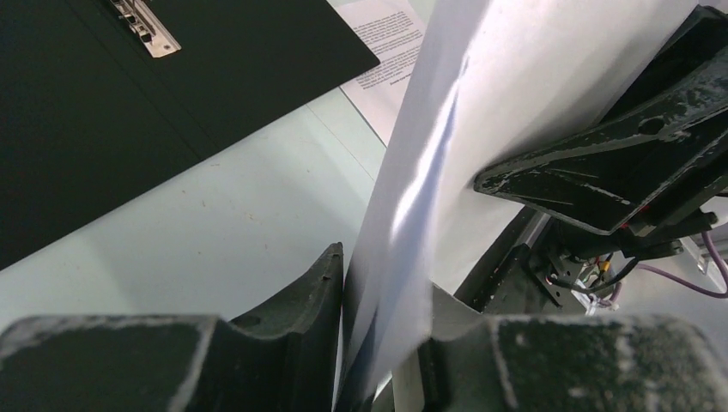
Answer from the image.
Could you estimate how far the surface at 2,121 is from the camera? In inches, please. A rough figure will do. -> ~10 inches
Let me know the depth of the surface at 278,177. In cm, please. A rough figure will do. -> ~34 centimeters
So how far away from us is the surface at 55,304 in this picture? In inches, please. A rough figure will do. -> ~9 inches
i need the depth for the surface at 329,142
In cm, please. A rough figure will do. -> ~38 centimeters
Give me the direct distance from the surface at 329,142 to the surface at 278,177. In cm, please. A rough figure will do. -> ~7 centimeters
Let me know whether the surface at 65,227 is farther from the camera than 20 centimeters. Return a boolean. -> true
